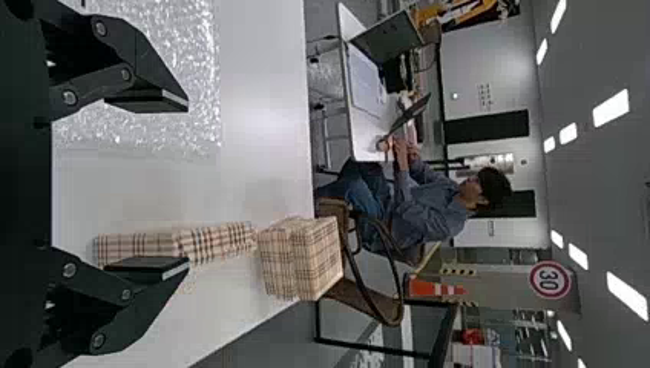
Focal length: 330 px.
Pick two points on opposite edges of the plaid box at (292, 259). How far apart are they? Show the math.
Actual size: about 12.6 cm
Opposite edges: (263, 263), (339, 255)
Size in pixels = sqrt((339 - 263)^2 + (263 - 255)^2) = 76 px
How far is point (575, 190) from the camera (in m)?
6.321
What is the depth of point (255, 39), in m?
0.560
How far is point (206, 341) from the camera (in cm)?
42.0
